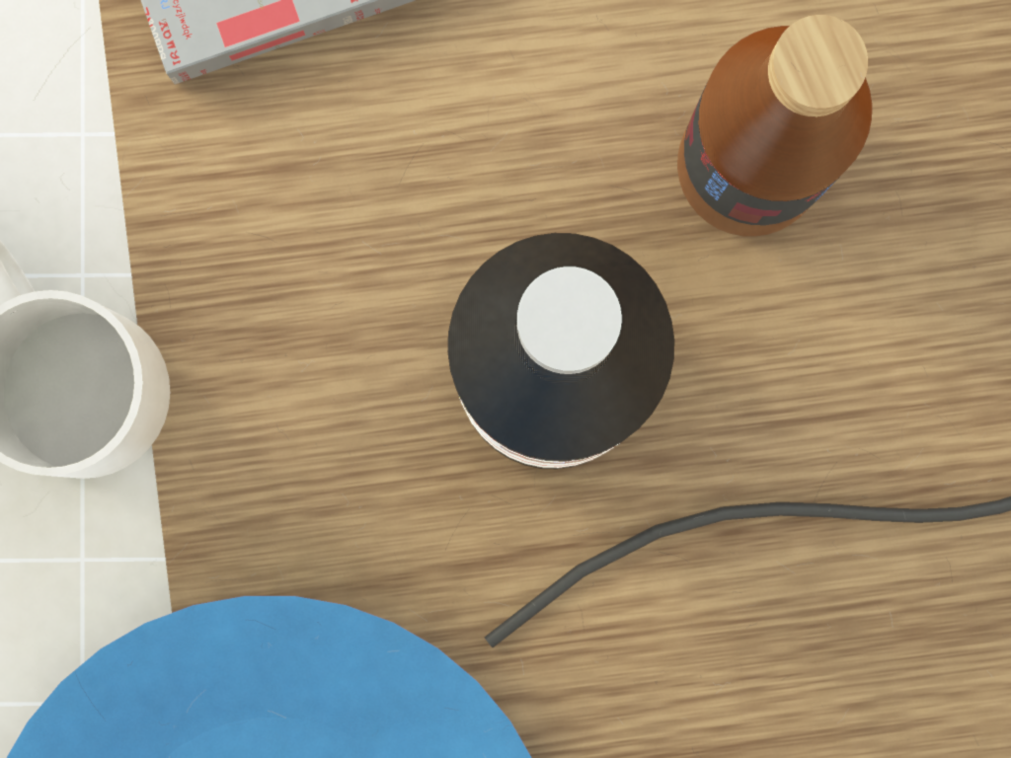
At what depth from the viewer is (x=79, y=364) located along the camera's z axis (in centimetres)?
100.6

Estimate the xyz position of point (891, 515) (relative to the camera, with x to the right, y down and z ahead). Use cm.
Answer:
(15.6, 5.5, 100.1)

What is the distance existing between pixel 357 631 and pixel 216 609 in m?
0.057

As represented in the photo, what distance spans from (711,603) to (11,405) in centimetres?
29.6

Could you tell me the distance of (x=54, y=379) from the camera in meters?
1.006

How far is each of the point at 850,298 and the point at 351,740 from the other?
271mm

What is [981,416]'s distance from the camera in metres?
1.009

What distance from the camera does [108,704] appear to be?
98.6 cm

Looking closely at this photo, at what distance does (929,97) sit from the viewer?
39.99 inches

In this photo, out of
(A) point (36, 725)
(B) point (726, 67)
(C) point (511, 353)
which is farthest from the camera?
(A) point (36, 725)

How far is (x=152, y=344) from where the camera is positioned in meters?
0.998

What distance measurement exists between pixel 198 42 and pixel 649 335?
0.925 ft

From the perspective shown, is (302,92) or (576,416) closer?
(576,416)

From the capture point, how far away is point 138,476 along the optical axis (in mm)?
1009

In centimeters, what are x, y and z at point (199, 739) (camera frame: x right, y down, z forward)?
(-12.4, 14.6, 99.8)

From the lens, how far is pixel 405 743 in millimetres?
994

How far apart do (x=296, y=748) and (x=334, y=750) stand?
1.5cm

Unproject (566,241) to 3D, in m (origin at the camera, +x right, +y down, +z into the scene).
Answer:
(0.020, -0.046, 0.817)

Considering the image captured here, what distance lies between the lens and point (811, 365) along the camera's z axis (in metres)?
1.010

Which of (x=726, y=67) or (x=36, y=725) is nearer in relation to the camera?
(x=726, y=67)

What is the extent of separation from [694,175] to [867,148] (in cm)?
9.7

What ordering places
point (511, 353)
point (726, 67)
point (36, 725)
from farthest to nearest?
point (36, 725), point (726, 67), point (511, 353)
